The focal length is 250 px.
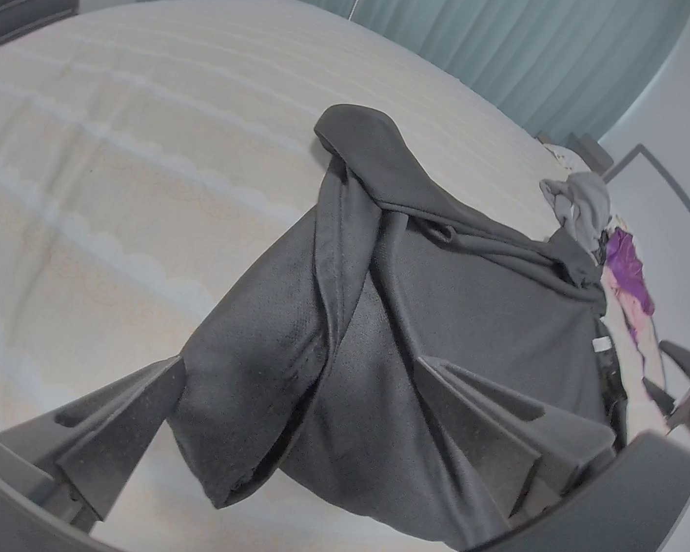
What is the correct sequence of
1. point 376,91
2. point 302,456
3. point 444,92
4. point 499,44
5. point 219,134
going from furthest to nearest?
point 499,44
point 444,92
point 376,91
point 219,134
point 302,456

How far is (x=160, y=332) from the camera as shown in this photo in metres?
0.098

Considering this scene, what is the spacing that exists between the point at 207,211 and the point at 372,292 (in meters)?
0.111

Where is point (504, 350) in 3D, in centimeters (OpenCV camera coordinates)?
(12.6, 6.0, 18.4)

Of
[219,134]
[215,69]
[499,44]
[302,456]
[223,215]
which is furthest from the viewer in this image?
[499,44]

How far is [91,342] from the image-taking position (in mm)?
79

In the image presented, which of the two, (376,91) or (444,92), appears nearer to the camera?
(376,91)

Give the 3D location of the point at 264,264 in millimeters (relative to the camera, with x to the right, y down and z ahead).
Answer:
(-41, -6, 127)

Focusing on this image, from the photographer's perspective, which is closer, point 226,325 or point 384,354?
point 226,325

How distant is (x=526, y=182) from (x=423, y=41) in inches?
44.74

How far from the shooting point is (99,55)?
0.136 meters

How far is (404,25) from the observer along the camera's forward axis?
3.016ft

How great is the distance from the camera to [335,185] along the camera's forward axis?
0.174 meters

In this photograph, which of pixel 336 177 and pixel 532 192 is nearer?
pixel 336 177

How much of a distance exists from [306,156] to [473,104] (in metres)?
0.788

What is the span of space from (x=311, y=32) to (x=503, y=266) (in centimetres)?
60.8

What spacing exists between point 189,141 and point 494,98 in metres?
1.654

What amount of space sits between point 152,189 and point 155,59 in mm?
221

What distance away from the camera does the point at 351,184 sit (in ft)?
0.560

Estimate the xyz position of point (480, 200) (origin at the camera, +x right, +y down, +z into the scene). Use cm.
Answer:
(17.3, -8.9, 29.4)

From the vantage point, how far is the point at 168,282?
108mm

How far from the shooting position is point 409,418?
0.418 feet

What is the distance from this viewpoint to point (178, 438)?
0.256 ft
